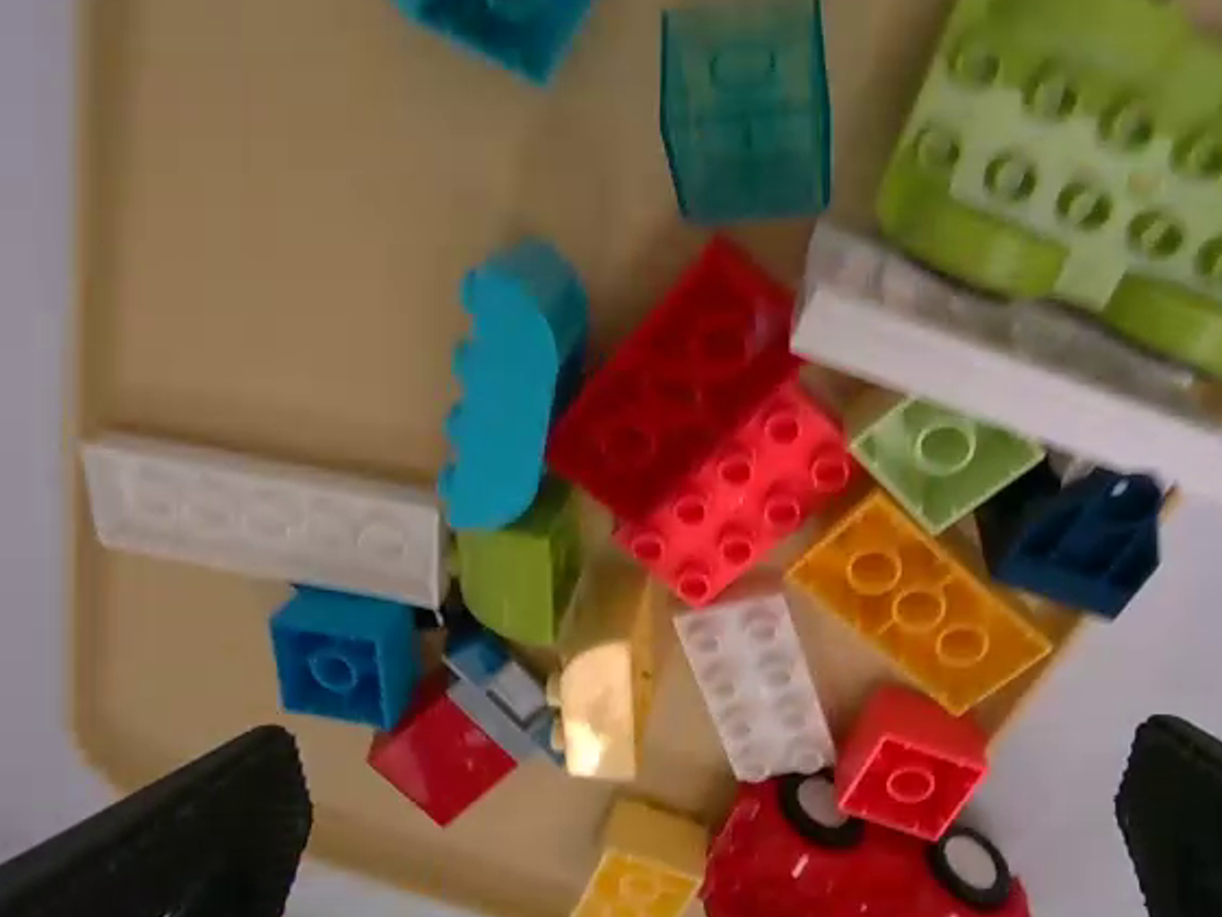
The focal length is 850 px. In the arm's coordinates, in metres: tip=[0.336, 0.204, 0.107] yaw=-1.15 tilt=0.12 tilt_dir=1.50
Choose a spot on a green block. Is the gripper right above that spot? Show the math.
Green block: at (1146, 170)
Where the gripper would land: (770, 415)
Error right in the picture ≈ 0.072 m
Error up in the picture ≈ 0.056 m
Picture right, in the arm's axes = (cos(yaw), sin(yaw)) = (cos(-1.15), sin(-1.15)) = (0.408, -0.913)
Picture up, in the arm's axes = (-sin(yaw), cos(yaw)) = (0.913, 0.408)
Move = error right × picture right + error up × picture up = 0.072 × (0.408, -0.913) + 0.056 × (0.913, 0.408) = (0.081, -0.043) m
Goal = tip + move = (0.336, 0.204) + (0.081, -0.043) = (0.417, 0.161) m
Distance to move = √(0.081² + (-0.043)²) = 0.092 m
Lined up (within 0.02 m)? 0.092 ≥ 0.02, so no
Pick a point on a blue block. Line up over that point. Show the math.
Blue block: at (746, 94)
Where the gripper would land: (770, 415)
Error right in the picture ≈ -0.006 m
Error up in the picture ≈ 0.070 m
Picture right, in the arm's axes = (cos(yaw), sin(yaw)) = (cos(-1.15), sin(-1.15)) = (0.408, -0.913)
Picture up, in the arm's axes = (-sin(yaw), cos(yaw)) = (0.913, 0.408)
Move = error right × picture right + error up × picture up = -0.006 × (0.408, -0.913) + 0.070 × (0.913, 0.408) = (0.061, 0.034) m
Goal = tip + move = (0.336, 0.204) + (0.061, 0.034) = (0.397, 0.238) m
Distance to move = √(0.061² + 0.034²) = 0.070 m
Lined up before moving (within 0.02 m)? 0.070 ≥ 0.02, so no
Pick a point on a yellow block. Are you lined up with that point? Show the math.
Yellow block: at (648, 876)
Where the gripper would land: (770, 415)
Error right in the picture ≈ -0.036 m
Error up in the picture ≈ -0.157 m
Picture right, in the arm's axes = (cos(yaw), sin(yaw)) = (cos(-1.15), sin(-1.15)) = (0.408, -0.913)
Picture up, in the arm's axes = (-sin(yaw), cos(yaw)) = (0.913, 0.408)
Move = error right × picture right + error up × picture up = -0.036 × (0.408, -0.913) + (-0.157) × (0.913, 0.408) = (-0.158, -0.031) m
Goal = tip + move = (0.336, 0.204) + (-0.158, -0.031) = (0.178, 0.173) m
Distance to move = √((-0.158)² + (-0.031)²) = 0.161 m
Lined up (within 0.02 m)? 0.161 ≥ 0.02, so no
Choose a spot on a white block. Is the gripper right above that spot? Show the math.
White block: at (179, 502)
Where the gripper would land: (770, 415)
Error right in the picture ≈ -0.163 m
Error up in the picture ≈ -0.030 m
Picture right, in the arm's axes = (cos(yaw), sin(yaw)) = (cos(-1.15), sin(-1.15)) = (0.408, -0.913)
Picture up, in the arm's axes = (-sin(yaw), cos(yaw)) = (0.913, 0.408)
Move = error right × picture right + error up × picture up = -0.163 × (0.408, -0.913) + (-0.030) × (0.913, 0.408) = (-0.094, 0.137) m
Goal = tip + move = (0.336, 0.204) + (-0.094, 0.137) = (0.242, 0.341) m
Distance to move = √((-0.094)² + 0.137²) = 0.166 m
Lined up (within 0.02 m)? 0.166 ≥ 0.02, so no
